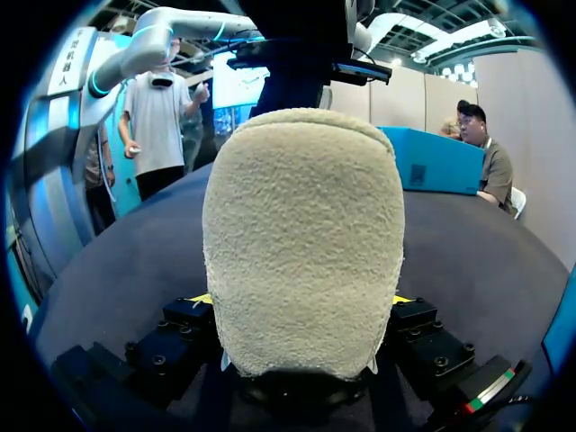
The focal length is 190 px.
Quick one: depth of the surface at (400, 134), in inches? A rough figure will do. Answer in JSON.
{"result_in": 14}
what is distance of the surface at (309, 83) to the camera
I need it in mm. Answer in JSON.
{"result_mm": 115}
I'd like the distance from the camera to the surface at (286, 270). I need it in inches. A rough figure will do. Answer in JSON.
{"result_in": 2}
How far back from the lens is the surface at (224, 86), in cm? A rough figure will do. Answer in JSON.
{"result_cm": 143}
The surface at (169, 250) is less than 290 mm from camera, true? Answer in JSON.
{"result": true}
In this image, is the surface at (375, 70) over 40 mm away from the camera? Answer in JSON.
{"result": true}
